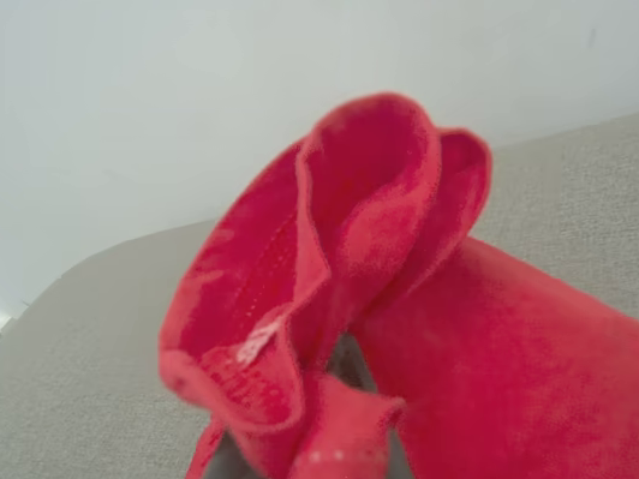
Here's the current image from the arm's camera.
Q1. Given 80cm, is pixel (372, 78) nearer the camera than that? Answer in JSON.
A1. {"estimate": true}

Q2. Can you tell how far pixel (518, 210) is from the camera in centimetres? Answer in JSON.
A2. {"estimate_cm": 35.2}

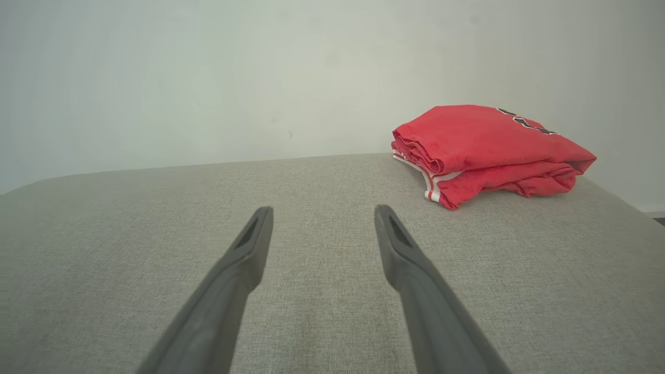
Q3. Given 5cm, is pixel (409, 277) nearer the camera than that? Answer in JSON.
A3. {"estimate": false}

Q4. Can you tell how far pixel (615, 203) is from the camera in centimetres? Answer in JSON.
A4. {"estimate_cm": 29.5}

